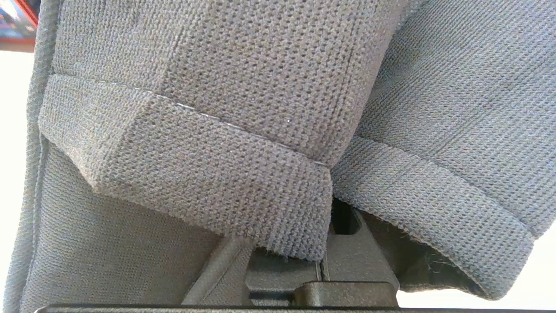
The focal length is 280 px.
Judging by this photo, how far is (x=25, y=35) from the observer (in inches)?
28.14

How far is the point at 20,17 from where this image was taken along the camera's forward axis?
2.198 ft
